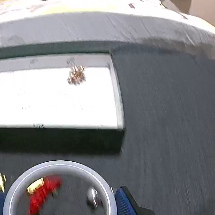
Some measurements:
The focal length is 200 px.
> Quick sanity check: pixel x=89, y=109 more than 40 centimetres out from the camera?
no
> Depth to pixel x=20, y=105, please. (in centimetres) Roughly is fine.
~28 centimetres
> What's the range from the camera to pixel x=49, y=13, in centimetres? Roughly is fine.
~55 centimetres
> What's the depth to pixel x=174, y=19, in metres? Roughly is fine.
~0.54 metres
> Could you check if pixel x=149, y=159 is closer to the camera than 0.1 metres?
no
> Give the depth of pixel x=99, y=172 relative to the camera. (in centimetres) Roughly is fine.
~20 centimetres
